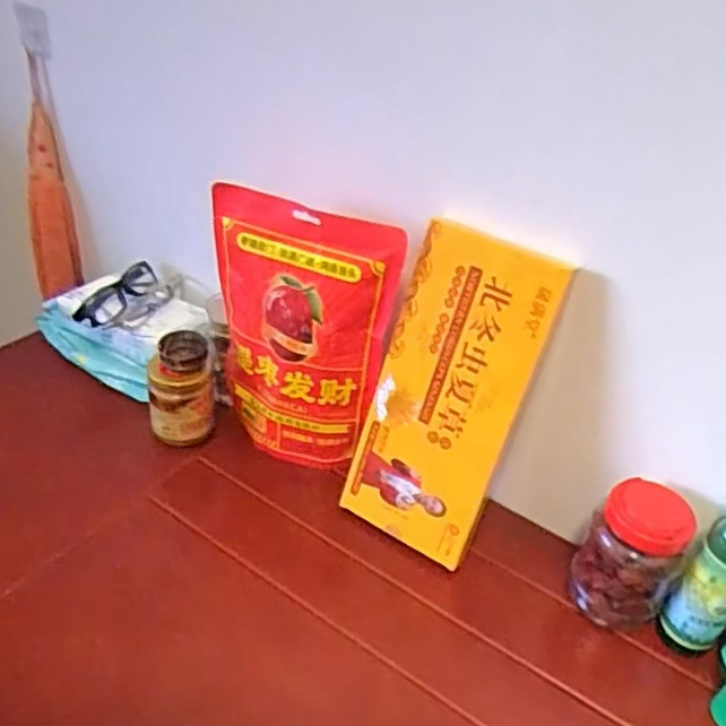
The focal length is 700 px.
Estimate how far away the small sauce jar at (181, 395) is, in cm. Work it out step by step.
Endpoints: (182, 329), (182, 446)
True size ≈ 12.6 cm
Apparent size = 446 − 329 = 117 px
Depth = focal length × true size / apparent size = 700 × 12.6 / 117 = 75.4 cm
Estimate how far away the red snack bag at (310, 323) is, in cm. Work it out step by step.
Endpoints: (301, 204), (303, 464)
True size ≈ 26.2 cm
Apparent size = √((303 − 301)² + (464 − 204)²) = 260 px
Depth = focal length × true size / apparent size = 700 × 26.2 / 260 = 70.5 cm
